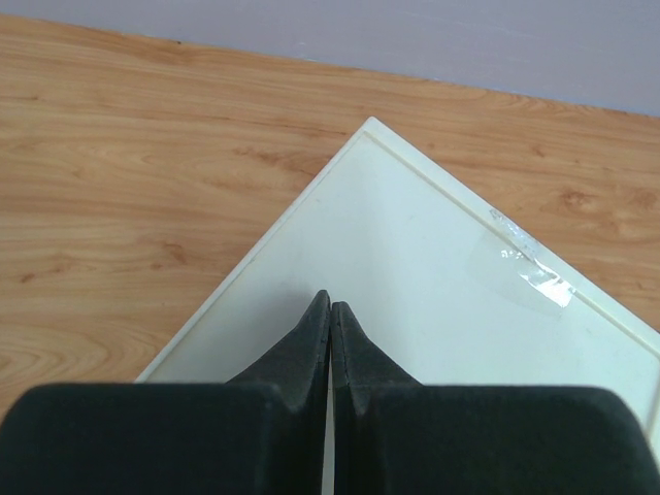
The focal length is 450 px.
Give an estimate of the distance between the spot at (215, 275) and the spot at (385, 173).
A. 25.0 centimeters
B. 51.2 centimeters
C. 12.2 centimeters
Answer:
A
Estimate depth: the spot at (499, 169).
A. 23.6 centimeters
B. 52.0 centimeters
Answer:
B
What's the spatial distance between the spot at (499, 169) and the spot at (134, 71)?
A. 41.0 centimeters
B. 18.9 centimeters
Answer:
A
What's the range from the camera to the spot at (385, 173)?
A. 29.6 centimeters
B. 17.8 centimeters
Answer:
B
